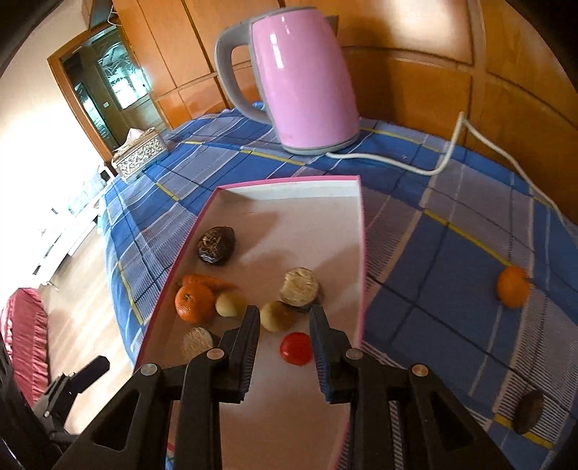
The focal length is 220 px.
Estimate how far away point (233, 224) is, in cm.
26.6
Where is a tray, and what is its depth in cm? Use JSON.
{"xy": [288, 222], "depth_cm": 24.4}
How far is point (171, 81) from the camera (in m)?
0.714
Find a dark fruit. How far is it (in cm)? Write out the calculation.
Location: (215, 247)
Edge pixels: (216, 226), (216, 264)
Size in the image = 264 - 226 = 38 px
Real size ~ 4.1 cm
Depth = focal length * real size / size in the image = 220 * 4.1 / 38 = 23.7 cm
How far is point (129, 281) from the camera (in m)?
0.265
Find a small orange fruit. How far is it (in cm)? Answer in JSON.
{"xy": [193, 299], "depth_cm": 17.6}
